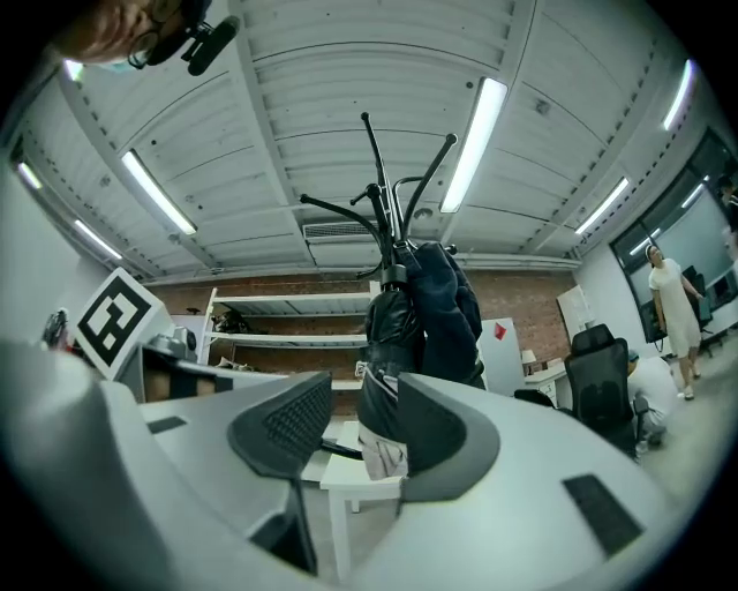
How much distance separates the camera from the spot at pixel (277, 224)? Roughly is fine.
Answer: 2.0 m
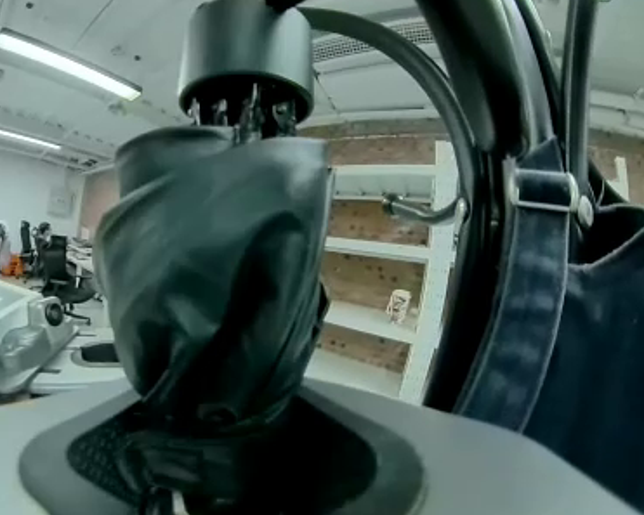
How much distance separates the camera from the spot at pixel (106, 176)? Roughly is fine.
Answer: 3.4 m
